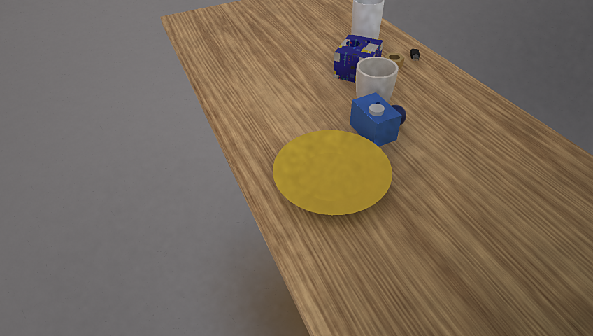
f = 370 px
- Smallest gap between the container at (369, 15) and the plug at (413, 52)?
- roughly 8 cm
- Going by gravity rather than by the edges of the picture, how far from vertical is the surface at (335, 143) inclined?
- roughly 64 deg
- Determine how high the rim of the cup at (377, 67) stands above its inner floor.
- roughly 7 cm
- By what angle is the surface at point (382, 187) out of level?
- roughly 26 deg
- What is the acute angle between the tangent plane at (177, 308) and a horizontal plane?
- roughly 0 deg
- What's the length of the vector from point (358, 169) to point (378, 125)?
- roughly 8 cm
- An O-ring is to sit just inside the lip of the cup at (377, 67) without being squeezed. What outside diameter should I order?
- roughly 7 cm
